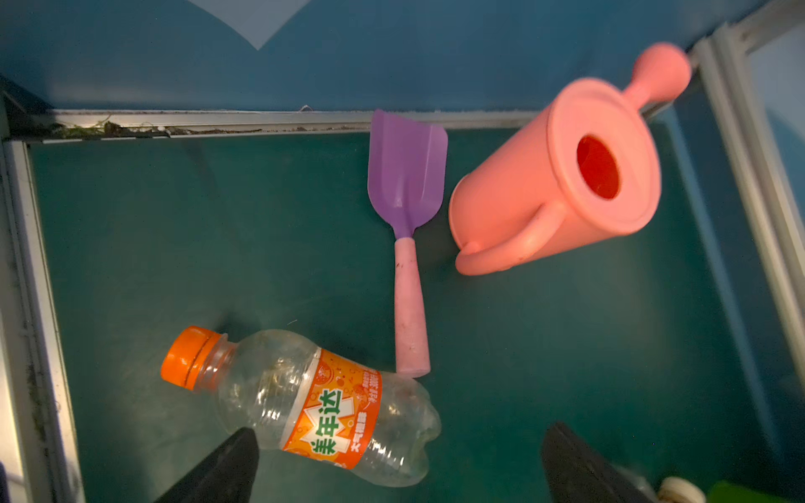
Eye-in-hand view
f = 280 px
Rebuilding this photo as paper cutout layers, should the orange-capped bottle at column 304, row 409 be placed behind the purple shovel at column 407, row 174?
no
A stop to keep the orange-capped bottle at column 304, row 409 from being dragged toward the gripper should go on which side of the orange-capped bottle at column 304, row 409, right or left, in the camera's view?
right
